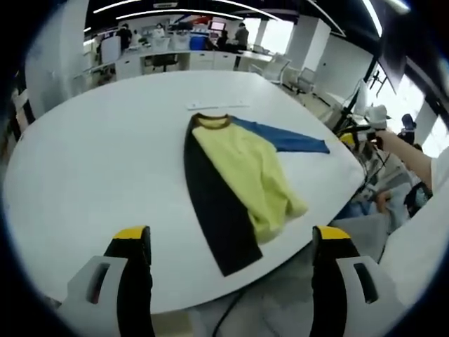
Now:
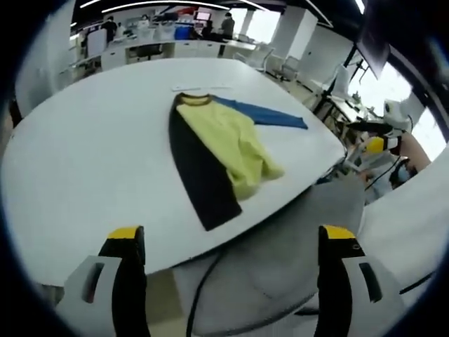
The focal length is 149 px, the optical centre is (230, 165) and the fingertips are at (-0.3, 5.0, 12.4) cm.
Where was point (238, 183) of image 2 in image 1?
[261, 228]
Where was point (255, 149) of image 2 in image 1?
[278, 184]
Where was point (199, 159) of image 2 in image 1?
[217, 195]
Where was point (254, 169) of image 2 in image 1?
[277, 208]
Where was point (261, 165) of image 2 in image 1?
[285, 206]
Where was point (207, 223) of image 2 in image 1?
[224, 268]
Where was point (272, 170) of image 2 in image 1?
[296, 208]
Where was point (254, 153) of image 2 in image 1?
[277, 189]
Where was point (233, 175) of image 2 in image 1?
[255, 218]
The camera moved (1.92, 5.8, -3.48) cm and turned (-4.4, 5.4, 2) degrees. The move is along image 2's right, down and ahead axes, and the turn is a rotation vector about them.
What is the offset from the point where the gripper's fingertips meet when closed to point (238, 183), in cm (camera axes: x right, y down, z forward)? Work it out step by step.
Same point in image 1: (261, 228)
Lens distortion: too large to triangulate
Estimated depth ≈ 31.1 cm
Right of the camera = (x − centre x) × depth ÷ focal length = (238 − 230) × 31.1 ÷ 149 = 1.7 cm
Down from the camera = (y − centre y) × depth ÷ focal length = (183 − 165) × 31.1 ÷ 149 = 3.8 cm
Offset = (right, down, depth) − fingertips = (1.7, 3.8, 31.1) − (-0.3, 5.0, 12.4) = (2.0, -1.2, 18.7) cm
If I closed now, would that point be between the fingertips? no
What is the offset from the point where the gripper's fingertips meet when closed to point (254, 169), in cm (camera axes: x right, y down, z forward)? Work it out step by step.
Same point in image 1: (277, 208)
Lens distortion: too large to triangulate
Estimated depth ≈ 33.9 cm
Right of the camera = (x − centre x) × depth ÷ focal length = (254 − 230) × 33.9 ÷ 149 = 5.5 cm
Down from the camera = (y − centre y) × depth ÷ focal length = (169 − 165) × 33.9 ÷ 149 = 0.9 cm
Offset = (right, down, depth) − fingertips = (5.5, 0.9, 33.9) − (-0.3, 5.0, 12.4) = (5.8, -4.1, 21.5) cm
If I closed now, would that point be between the fingertips? no
